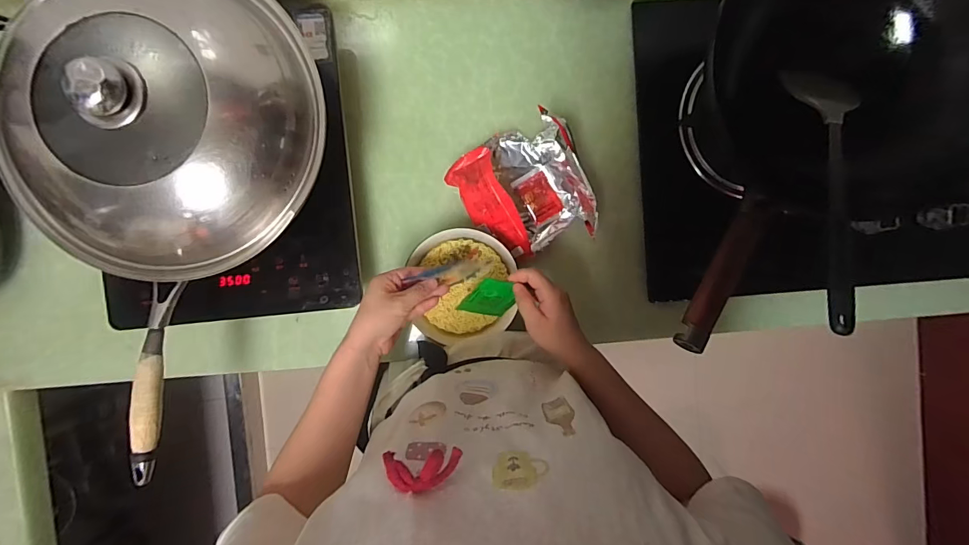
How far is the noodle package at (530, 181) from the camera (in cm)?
57.3
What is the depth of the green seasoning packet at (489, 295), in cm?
49.6
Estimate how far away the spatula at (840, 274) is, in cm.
47.5
